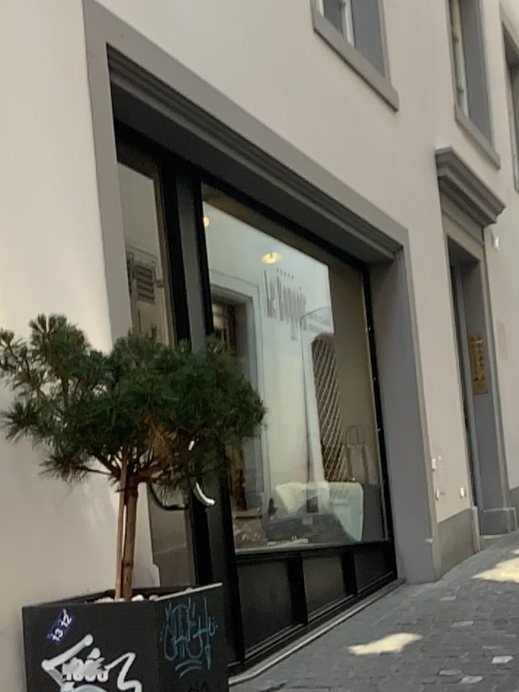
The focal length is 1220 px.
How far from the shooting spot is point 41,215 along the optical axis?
158 inches

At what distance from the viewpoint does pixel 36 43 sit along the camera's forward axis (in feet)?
13.6

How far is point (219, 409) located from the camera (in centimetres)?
353

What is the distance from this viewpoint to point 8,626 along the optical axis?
3.42 m

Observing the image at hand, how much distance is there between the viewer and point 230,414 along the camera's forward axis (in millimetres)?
3545

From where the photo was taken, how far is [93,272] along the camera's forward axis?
418cm

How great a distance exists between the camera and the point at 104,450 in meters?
3.52

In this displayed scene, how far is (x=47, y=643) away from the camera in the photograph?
342 centimetres
